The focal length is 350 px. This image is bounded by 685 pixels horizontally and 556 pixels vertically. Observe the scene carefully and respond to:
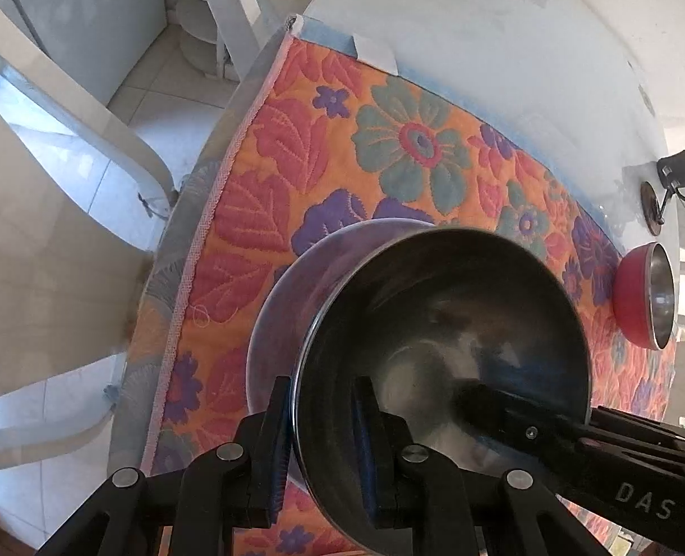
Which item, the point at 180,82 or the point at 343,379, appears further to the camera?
the point at 180,82

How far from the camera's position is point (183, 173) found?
2.662 ft

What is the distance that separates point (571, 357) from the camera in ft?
0.362

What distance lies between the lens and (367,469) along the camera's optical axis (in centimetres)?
7.3

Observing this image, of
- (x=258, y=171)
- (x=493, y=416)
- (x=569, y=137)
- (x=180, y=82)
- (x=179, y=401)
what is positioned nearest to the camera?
(x=493, y=416)

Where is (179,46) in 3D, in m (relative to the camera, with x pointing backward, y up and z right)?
(-0.820, 0.747, -0.497)

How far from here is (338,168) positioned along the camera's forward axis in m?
0.193

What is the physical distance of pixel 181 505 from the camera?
0.172 feet

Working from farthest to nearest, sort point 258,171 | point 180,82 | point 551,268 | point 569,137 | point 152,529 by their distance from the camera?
point 180,82
point 569,137
point 551,268
point 258,171
point 152,529

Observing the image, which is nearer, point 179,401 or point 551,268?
point 179,401

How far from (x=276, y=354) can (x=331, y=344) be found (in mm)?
23

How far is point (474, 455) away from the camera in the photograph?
0.404 ft

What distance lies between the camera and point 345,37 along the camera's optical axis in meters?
0.206

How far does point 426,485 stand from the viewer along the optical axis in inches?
2.46

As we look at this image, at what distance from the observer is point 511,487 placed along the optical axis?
0.196 ft

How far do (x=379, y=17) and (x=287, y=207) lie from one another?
202 millimetres

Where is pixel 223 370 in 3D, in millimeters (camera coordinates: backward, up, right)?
(-162, -46, -60)

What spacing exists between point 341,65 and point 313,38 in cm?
2.9

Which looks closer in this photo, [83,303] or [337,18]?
[337,18]

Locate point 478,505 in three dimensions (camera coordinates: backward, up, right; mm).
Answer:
(-61, -50, 32)

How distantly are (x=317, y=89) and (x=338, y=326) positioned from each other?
0.157 metres

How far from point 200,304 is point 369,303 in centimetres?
8.9

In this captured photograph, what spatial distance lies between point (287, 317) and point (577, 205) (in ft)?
1.013
